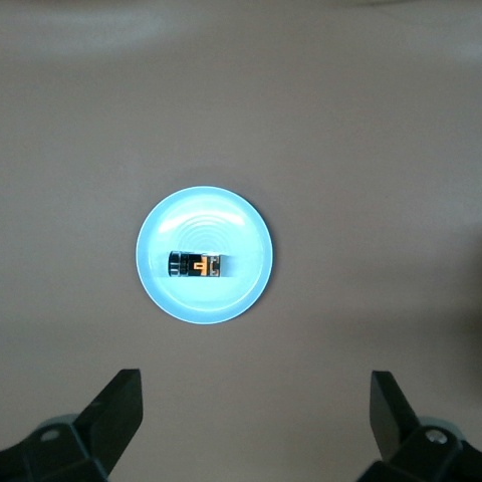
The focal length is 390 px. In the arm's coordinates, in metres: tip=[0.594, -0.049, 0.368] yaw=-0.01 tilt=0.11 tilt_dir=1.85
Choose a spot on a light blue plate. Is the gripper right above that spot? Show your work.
Light blue plate: at (200, 220)
Going straight down, the gripper lands at: (282, 294)
Offset right in the picture ~ -0.110 m
Offset up in the picture ~ 0.106 m
Picture right, in the arm's axes = (cos(yaw), sin(yaw)) = (cos(-0.01), sin(-0.01)) = (1.000, -0.010)
Picture up, in the arm's axes = (-sin(yaw), cos(yaw)) = (0.010, 1.000)
Move = offset right * picture right + offset up * picture up = -0.110 * (1.000, -0.010) + 0.106 * (0.010, 1.000) = (-0.109, 0.107) m
Target = tip + move = (0.594, -0.049) + (-0.109, 0.107) = (0.485, 0.058) m
Distance to move = sqrt((-0.109)**2 + 0.107**2) = 0.153 m
Lined up (within 0.02 m)? 0.153 >= 0.02, so no
